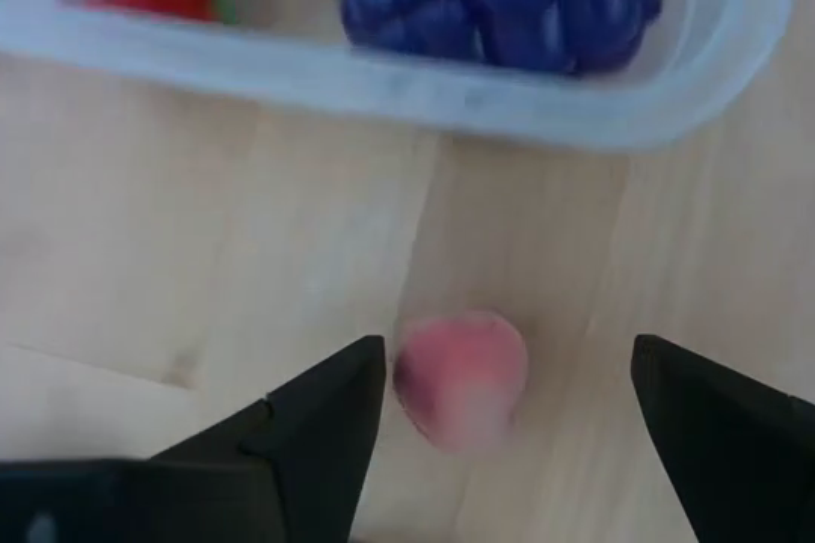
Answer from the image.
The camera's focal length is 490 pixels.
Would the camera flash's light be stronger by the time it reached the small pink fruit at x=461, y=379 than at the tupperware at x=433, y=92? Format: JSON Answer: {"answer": "no"}
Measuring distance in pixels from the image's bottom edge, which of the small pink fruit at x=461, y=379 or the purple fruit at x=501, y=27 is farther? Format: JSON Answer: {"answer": "the purple fruit"}
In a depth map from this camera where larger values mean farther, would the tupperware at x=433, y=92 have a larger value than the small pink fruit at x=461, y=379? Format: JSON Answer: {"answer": "no"}
